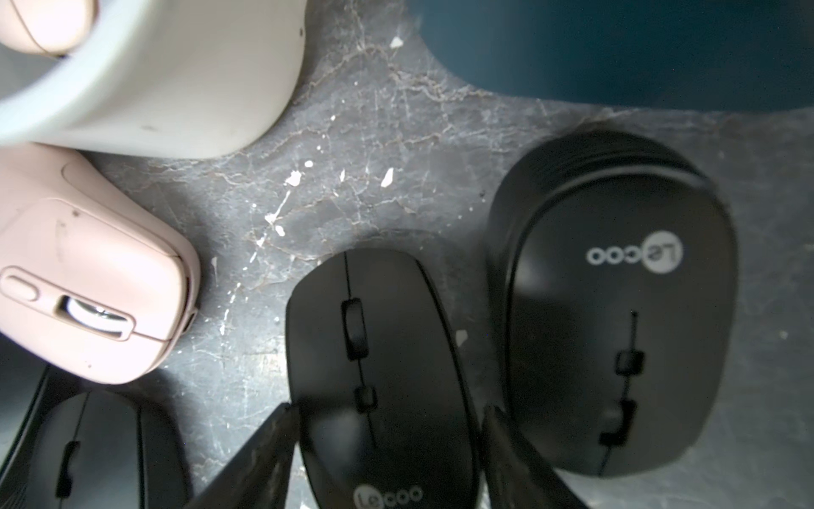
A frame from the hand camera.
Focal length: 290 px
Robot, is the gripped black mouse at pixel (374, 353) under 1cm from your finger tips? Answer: no
